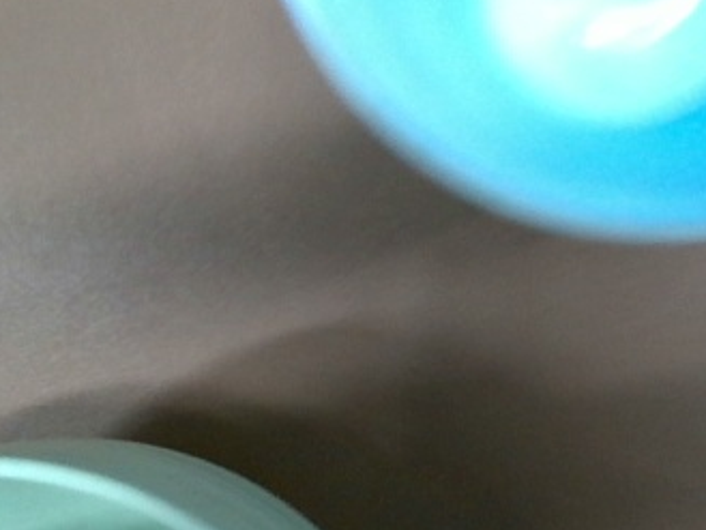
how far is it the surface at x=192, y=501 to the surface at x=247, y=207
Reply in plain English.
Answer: The real-world distance between the surface at x=192, y=501 and the surface at x=247, y=207 is approximately 68 mm.
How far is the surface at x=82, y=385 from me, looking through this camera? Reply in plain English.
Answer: The range from the camera to the surface at x=82, y=385 is 201 mm.
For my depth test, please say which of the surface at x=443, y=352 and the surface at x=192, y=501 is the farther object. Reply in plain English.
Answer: From the camera's viewpoint, the farther of the surface at x=443, y=352 and the surface at x=192, y=501 is the surface at x=443, y=352.
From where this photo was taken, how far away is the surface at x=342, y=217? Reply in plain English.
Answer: The depth of the surface at x=342, y=217 is 182 mm.
